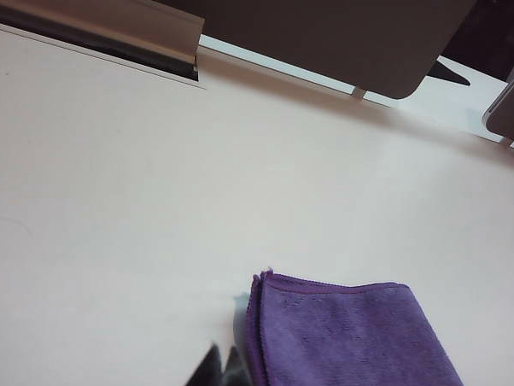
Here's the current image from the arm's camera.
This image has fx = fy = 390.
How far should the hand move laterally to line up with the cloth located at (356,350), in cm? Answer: Right by 7.5 cm.
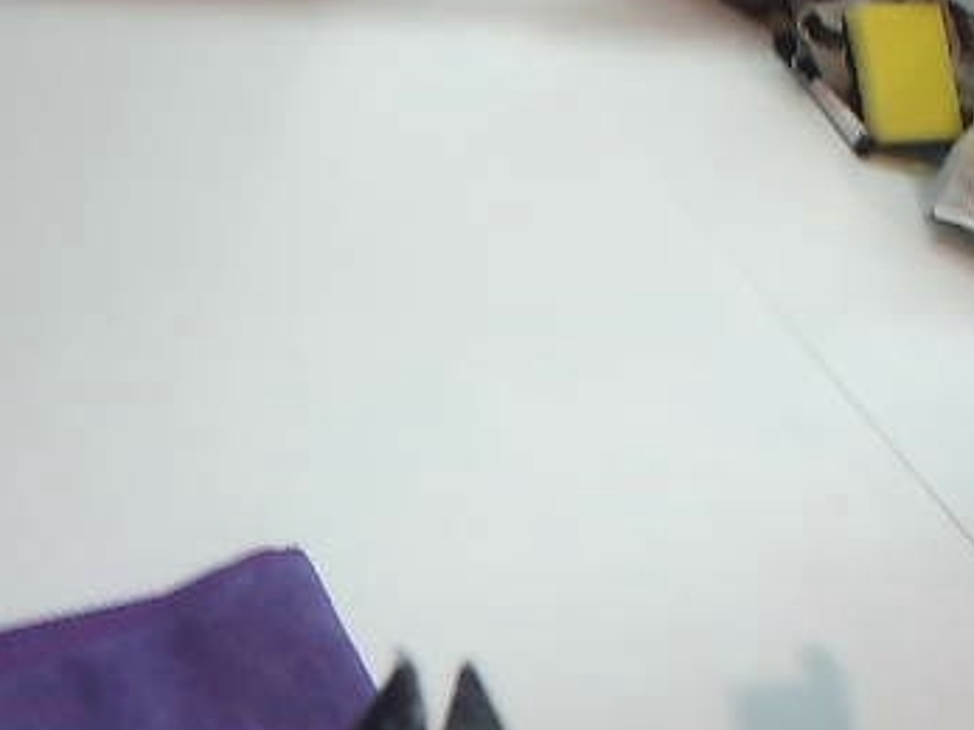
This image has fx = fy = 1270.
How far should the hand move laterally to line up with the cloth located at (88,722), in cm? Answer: Left by 12.9 cm.
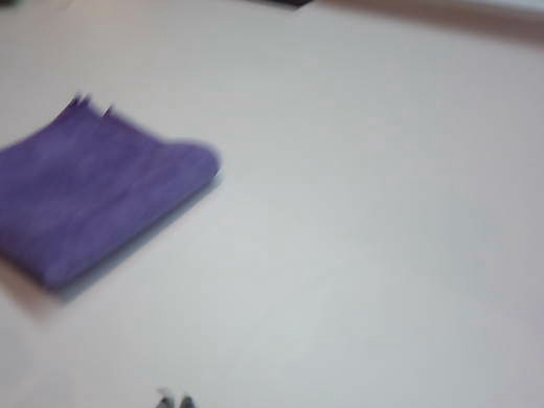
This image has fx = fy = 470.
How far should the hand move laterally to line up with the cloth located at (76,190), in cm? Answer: Left by 10.1 cm.
